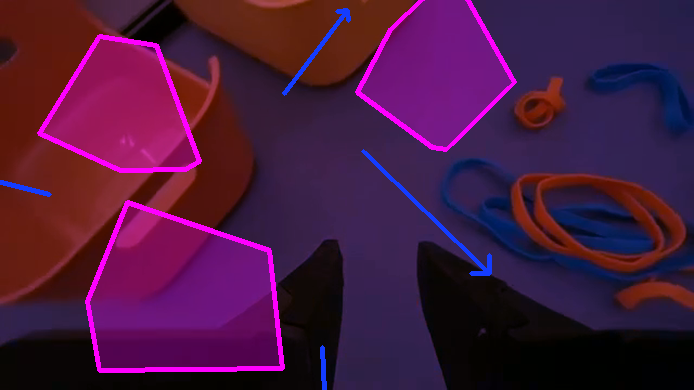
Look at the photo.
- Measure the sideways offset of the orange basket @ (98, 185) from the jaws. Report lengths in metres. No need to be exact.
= left: 0.19
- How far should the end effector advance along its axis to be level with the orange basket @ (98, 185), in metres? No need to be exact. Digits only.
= 0.14
